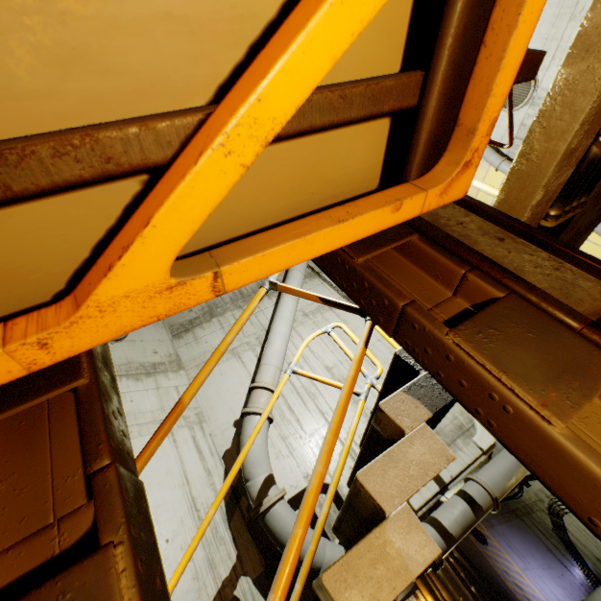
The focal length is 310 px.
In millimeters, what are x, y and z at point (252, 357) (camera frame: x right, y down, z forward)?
(-1276, 1495, 8043)

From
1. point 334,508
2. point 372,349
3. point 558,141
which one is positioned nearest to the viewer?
point 558,141

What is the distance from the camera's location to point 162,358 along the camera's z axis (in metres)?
7.73

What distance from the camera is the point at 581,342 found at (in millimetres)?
1251

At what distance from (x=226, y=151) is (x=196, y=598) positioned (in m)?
6.13

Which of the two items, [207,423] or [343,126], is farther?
[207,423]

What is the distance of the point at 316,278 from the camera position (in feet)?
33.2

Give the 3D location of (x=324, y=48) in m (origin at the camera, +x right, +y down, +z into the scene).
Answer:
(0.05, -0.53, 0.65)

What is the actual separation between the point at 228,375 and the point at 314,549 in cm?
520

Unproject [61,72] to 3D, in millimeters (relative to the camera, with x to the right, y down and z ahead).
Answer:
(-560, -535, 715)

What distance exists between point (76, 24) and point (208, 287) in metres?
0.66

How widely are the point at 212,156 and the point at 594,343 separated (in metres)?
1.67

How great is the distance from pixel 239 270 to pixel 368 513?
1739mm

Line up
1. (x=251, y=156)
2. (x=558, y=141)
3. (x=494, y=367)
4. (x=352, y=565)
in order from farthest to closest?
(x=558, y=141)
(x=352, y=565)
(x=494, y=367)
(x=251, y=156)

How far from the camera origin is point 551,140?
1.73 meters

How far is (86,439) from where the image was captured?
1.01 m

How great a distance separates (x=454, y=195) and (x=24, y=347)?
1.51 metres

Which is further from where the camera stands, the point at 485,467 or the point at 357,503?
the point at 485,467

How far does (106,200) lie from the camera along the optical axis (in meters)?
0.93

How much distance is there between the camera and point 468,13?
0.90m

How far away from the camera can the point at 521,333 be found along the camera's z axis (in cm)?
128

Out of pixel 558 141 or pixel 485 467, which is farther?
pixel 485 467

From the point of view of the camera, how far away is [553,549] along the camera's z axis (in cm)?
1073
